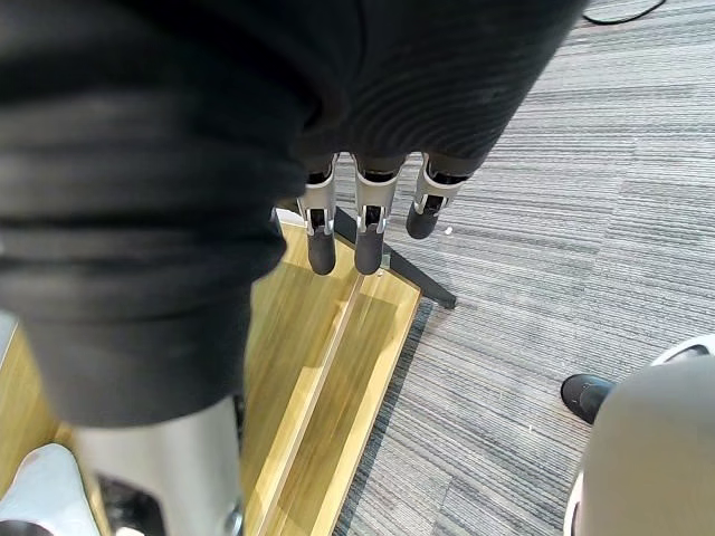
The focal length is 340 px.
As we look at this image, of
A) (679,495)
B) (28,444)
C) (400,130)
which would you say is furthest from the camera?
(28,444)

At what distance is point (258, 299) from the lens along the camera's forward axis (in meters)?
0.473

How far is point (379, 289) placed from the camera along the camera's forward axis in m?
0.582

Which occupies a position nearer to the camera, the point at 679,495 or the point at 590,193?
the point at 679,495

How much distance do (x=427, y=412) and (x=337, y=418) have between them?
0.158 metres

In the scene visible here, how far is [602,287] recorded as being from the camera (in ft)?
1.606

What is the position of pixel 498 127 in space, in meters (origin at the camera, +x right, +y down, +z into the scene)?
(0.035, -0.036, 0.079)

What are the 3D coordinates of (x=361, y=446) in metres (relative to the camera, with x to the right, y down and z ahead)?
(0.022, 0.268, 0.550)

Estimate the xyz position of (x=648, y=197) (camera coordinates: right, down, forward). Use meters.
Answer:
(0.436, -0.124, 0.484)

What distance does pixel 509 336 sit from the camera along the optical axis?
0.545 m

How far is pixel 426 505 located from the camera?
0.554 meters

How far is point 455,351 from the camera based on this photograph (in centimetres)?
59.0

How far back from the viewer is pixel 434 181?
12.1cm

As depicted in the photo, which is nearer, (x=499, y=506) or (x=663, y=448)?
(x=663, y=448)

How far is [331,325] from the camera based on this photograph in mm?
421

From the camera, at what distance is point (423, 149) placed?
8.2 cm

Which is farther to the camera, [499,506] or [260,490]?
[499,506]

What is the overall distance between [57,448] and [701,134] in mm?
931

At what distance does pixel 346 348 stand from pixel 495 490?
1.013 ft

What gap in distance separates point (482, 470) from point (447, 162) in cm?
56.3

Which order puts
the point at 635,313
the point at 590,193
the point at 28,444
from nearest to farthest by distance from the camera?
the point at 28,444
the point at 635,313
the point at 590,193

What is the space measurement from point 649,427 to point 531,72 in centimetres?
11.7

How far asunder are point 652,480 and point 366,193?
131 millimetres
